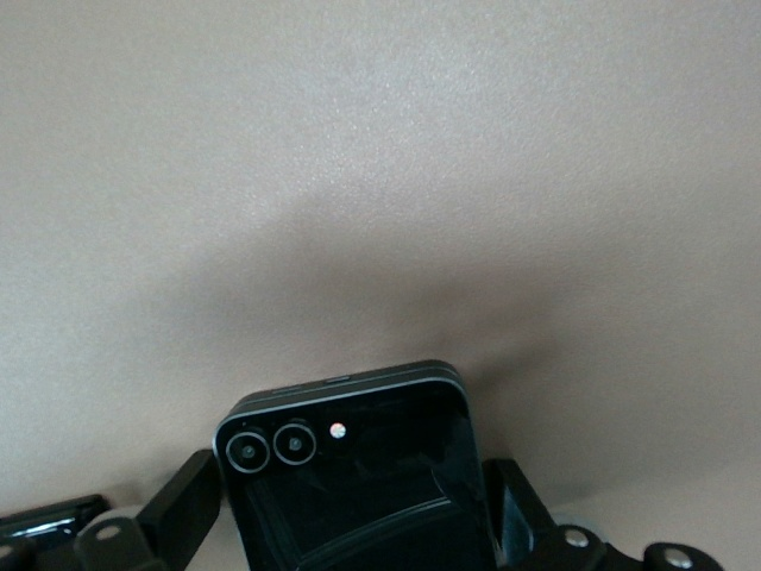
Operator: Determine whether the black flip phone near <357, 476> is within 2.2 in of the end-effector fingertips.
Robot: yes
